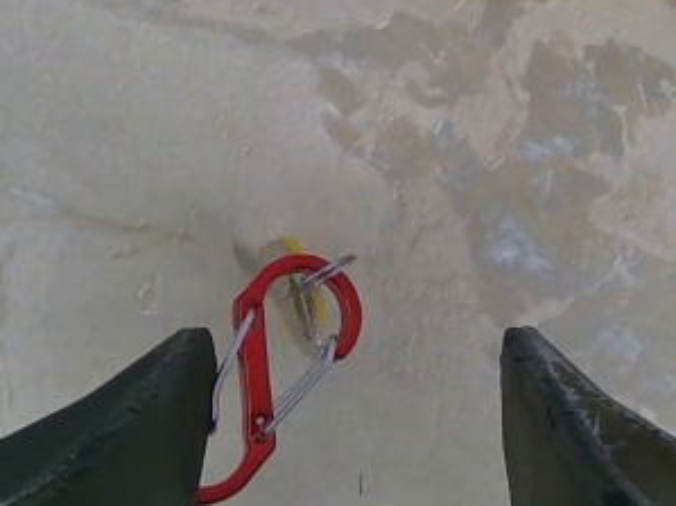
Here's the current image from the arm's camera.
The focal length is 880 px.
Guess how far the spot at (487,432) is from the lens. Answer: Roughly 24.9 centimetres from the viewpoint.
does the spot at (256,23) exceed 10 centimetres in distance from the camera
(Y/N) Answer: Y
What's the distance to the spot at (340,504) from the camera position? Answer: Roughly 23.4 centimetres from the viewpoint.
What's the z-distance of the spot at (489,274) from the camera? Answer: I'd say 25.5 centimetres.
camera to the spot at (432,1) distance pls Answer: The depth is 26.1 centimetres.
